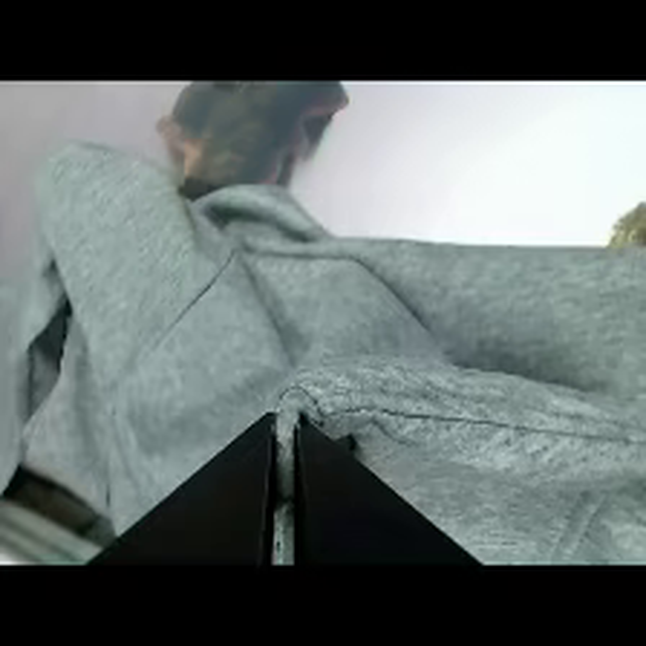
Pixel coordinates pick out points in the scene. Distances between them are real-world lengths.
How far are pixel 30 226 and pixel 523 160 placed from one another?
44.7 cm

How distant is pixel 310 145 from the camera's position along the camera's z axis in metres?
0.467

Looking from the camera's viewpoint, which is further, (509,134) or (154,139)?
(154,139)

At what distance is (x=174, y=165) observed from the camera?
1.750 feet

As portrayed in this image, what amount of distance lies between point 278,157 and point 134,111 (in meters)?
0.162

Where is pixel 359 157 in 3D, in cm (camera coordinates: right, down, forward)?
(5.3, -13.6, 44.7)

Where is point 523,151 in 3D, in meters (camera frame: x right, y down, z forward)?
(0.143, -0.122, 0.390)

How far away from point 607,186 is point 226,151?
26.9 cm

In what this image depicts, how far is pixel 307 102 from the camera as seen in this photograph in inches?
18.50

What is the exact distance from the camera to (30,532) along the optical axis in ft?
2.016

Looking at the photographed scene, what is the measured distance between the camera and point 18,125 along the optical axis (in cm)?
64.3

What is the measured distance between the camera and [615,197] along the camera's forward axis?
36.3 cm

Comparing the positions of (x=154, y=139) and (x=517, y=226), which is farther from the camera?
(x=154, y=139)

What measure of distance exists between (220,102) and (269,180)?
8.3cm

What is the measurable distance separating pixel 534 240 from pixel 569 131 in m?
0.063

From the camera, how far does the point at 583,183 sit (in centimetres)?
37.1

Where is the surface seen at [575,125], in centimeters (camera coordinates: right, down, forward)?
(16.6, -13.2, 37.5)

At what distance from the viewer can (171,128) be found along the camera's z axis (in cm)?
53.7

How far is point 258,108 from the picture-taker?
0.492 m

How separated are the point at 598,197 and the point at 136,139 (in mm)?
365
